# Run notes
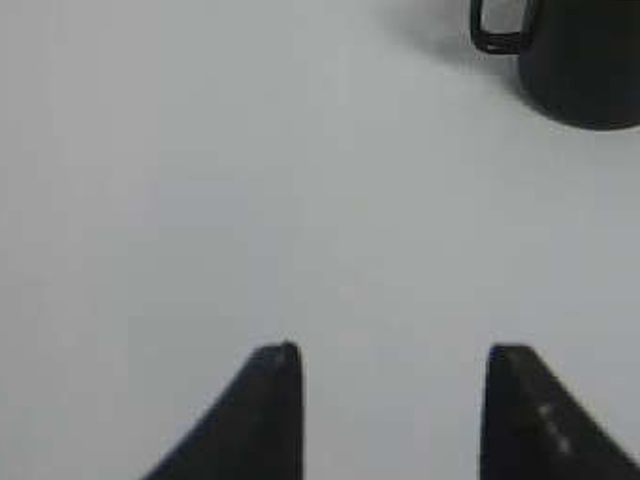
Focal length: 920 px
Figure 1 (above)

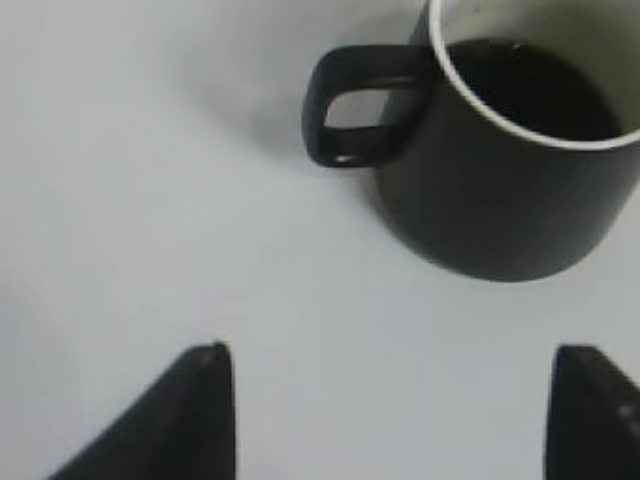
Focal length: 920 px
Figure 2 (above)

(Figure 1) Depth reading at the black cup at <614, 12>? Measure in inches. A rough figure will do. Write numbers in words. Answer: sixteen inches
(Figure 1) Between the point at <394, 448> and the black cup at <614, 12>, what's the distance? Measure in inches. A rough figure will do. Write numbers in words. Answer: nine inches
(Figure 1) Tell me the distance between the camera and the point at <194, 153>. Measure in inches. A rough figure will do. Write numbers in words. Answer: nineteen inches
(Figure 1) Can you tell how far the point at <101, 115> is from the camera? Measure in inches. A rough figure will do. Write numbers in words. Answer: twenty inches
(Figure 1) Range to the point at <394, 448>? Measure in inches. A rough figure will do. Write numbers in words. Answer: fifteen inches
